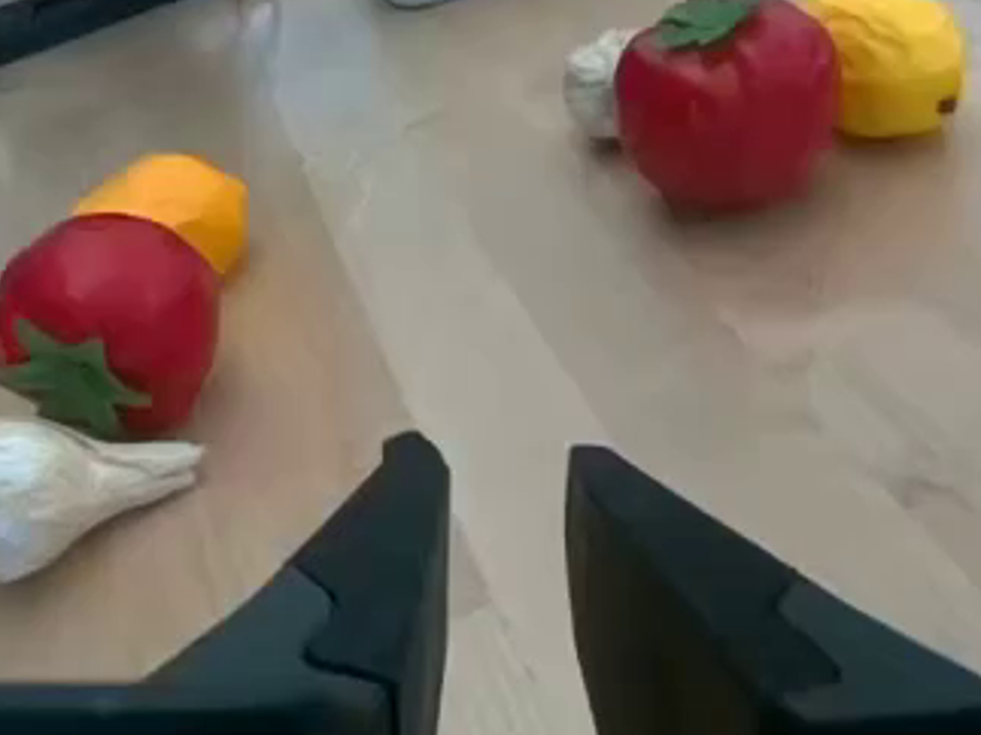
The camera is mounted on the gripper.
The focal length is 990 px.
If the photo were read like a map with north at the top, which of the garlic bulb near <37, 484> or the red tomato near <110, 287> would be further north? the red tomato
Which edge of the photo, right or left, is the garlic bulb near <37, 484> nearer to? left
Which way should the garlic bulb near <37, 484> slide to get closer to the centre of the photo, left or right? right
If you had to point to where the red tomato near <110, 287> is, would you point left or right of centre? left
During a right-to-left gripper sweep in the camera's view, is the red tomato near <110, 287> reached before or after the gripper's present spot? after
